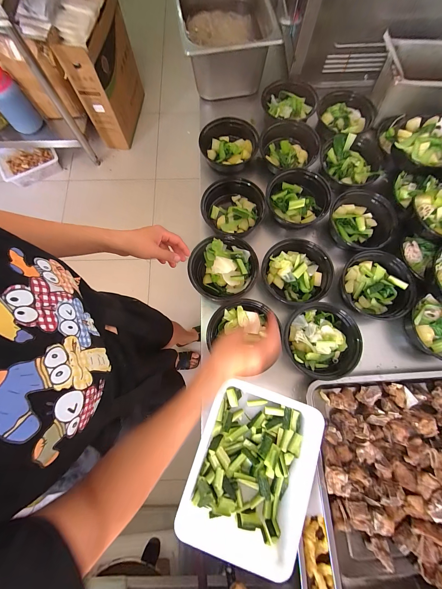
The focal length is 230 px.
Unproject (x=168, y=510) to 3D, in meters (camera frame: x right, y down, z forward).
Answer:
(-0.252, 1.038, 1.102)

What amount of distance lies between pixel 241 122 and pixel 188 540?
3.149 ft

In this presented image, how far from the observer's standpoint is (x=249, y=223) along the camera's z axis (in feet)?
2.031

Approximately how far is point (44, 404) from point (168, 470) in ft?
4.278

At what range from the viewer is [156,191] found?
169.3 centimetres

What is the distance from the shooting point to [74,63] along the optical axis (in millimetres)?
1241

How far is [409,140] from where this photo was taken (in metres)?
0.565

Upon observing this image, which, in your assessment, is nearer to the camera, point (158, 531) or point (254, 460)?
point (254, 460)

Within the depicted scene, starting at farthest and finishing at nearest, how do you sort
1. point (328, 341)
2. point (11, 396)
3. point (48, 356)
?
point (328, 341)
point (48, 356)
point (11, 396)

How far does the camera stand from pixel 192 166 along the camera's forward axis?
5.208 feet

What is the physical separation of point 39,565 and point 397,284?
71.2cm

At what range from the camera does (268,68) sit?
693 mm

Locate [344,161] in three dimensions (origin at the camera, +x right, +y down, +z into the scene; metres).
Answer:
(0.350, -0.377, 0.652)

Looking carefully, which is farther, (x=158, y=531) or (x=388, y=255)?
(x=158, y=531)

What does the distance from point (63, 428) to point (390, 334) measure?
71.3 cm

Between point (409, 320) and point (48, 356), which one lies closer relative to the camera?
point (48, 356)

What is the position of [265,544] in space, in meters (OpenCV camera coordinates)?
(0.080, 0.449, 0.412)

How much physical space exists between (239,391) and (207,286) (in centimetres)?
26.0

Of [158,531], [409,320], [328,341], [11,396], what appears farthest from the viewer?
[158,531]

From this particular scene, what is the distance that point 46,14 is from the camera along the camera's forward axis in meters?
1.210

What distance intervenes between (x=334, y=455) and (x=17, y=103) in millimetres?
2295

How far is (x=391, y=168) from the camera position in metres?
0.652

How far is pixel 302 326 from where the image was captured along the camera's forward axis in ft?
1.785
